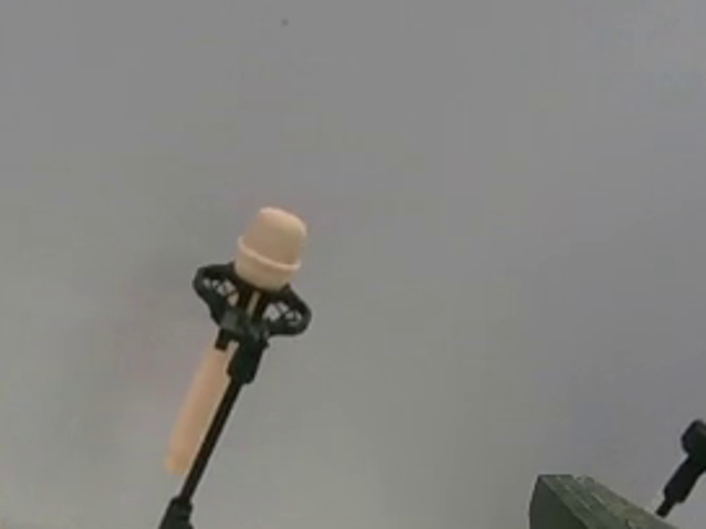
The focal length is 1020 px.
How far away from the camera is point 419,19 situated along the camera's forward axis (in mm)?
795

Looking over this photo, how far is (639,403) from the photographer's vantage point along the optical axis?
1078 millimetres

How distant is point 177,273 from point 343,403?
214 mm

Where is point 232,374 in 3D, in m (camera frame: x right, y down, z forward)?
(-0.085, 0.078, 0.707)

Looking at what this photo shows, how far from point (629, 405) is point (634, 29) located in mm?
400

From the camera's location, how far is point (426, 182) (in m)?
0.863

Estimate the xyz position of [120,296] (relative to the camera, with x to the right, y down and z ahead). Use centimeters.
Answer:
(-18.6, 2.6, 80.3)

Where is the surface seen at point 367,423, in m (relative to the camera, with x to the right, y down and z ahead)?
(0.013, 0.151, 0.954)

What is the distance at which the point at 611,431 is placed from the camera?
1082mm

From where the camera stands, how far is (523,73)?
0.850 m

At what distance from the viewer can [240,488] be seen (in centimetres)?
93.3

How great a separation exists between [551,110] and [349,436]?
344 mm

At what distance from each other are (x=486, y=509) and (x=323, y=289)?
0.351 m

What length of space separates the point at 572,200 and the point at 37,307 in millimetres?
470

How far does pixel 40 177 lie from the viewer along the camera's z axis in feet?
2.426

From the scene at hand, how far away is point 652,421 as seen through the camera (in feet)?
3.609

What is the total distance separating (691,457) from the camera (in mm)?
945

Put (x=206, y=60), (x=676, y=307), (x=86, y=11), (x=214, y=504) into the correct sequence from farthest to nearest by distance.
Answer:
(x=676, y=307), (x=214, y=504), (x=206, y=60), (x=86, y=11)

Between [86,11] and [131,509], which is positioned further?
[131,509]

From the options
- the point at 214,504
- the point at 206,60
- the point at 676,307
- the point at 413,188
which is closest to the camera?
the point at 206,60

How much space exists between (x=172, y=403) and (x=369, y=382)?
0.606ft

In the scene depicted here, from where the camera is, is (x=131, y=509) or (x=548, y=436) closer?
(x=131, y=509)

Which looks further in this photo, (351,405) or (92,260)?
(351,405)
